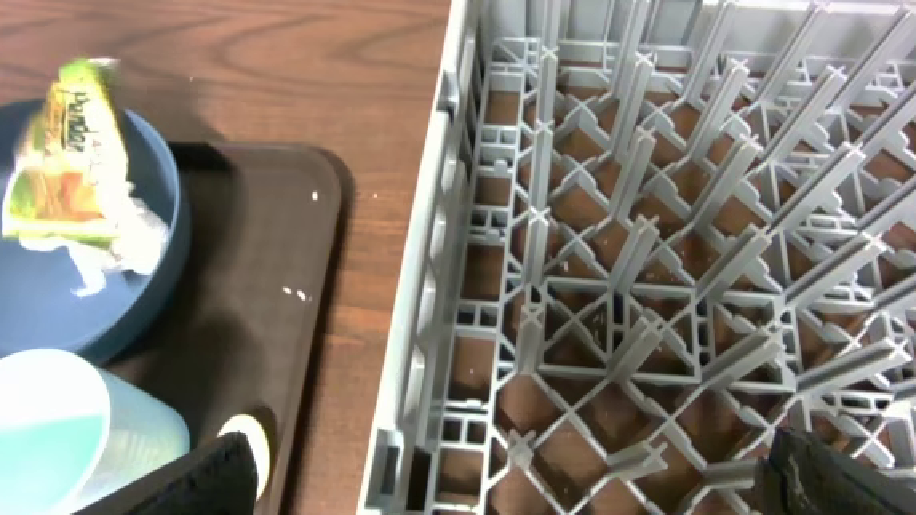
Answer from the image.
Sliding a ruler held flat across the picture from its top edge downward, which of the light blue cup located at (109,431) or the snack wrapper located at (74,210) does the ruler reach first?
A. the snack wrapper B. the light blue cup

A

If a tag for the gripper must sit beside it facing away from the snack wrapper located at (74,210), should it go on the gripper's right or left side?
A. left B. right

B

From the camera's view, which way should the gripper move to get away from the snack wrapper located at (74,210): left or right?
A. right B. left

A

